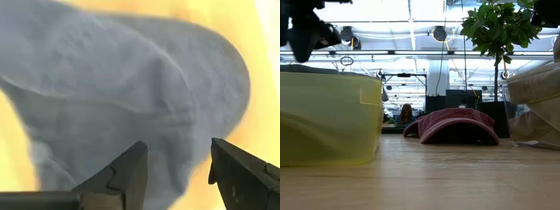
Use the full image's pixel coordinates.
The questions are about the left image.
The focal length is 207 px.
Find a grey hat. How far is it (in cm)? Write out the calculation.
Pixel: (125, 100)
Endpoints: (2, 89), (228, 133)
Size in pixels = sqrt((228 - 2)^2 + (133 - 89)^2) = 230 px
True size ≈ 22.0 cm
Distance = focal length * true size / size in pixels = 207 * 22.0 / 230 = 19.8 cm
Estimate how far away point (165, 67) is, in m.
0.190
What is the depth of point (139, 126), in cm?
19.7
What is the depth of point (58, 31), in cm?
18.1
